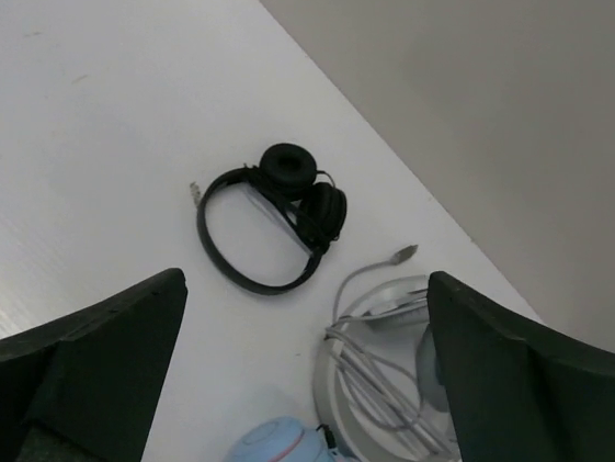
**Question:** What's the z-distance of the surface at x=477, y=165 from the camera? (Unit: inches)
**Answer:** 23.3

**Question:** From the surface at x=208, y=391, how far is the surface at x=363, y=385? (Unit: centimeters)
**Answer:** 16.9

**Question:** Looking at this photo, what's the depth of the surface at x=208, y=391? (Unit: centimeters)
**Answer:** 40.6

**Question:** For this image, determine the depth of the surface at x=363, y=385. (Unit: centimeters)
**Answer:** 47.3

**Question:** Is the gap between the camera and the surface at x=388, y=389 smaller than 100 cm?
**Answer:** Yes

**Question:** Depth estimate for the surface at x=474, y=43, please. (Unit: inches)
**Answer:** 19.5

